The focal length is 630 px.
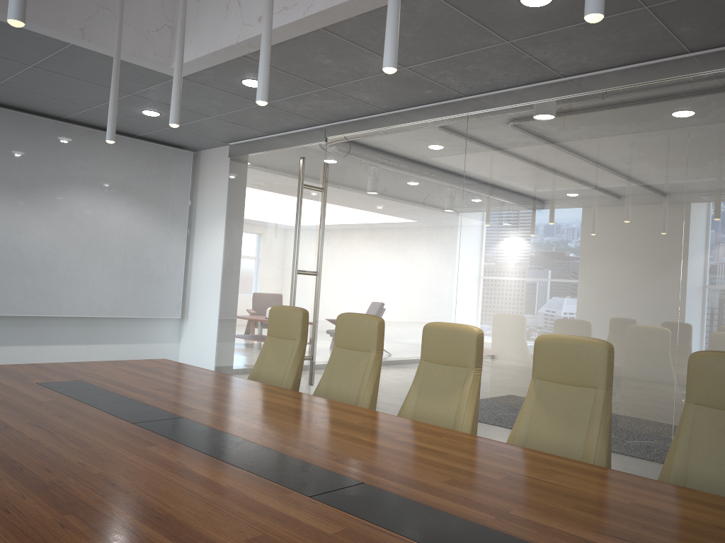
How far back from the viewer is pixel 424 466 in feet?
8.16

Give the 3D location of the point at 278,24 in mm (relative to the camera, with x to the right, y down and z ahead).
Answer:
(-626, -1846, 4685)

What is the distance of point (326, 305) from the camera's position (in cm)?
727

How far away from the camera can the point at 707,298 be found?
4.53 meters

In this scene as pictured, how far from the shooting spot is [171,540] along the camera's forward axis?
1627 mm

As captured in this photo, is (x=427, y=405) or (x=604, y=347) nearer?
(x=604, y=347)

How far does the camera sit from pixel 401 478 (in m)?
2.31

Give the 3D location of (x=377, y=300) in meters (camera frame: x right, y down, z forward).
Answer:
(0.16, 0.31, 6.74)

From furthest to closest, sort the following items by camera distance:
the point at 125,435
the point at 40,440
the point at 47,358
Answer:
1. the point at 47,358
2. the point at 125,435
3. the point at 40,440

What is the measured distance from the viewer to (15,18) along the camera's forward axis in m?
2.70

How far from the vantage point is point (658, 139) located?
4.84 m

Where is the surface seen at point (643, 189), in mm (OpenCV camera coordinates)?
(2188, -643, 4893)

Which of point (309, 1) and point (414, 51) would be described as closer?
point (309, 1)

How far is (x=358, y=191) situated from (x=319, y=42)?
90.8 inches

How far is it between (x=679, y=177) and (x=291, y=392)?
3.28m

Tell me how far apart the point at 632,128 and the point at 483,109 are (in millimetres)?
1434

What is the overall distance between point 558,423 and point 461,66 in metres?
3.19

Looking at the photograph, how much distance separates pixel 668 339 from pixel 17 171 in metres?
7.30

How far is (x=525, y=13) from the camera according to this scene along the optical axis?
13.8 feet

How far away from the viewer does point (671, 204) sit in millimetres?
4742

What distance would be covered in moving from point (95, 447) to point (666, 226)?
4.20 m

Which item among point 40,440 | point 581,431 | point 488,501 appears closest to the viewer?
point 488,501

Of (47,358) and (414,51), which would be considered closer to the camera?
(414,51)
